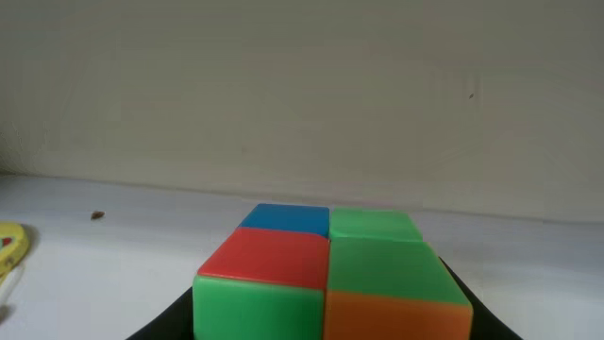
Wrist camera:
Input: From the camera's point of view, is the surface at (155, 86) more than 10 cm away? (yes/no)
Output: Yes
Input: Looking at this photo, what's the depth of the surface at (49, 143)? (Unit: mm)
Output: 234 mm
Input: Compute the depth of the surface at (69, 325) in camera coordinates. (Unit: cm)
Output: 16 cm
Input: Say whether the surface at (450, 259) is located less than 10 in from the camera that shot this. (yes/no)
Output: Yes
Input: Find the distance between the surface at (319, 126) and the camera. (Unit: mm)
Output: 215 mm
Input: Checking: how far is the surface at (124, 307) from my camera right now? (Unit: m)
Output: 0.17 m
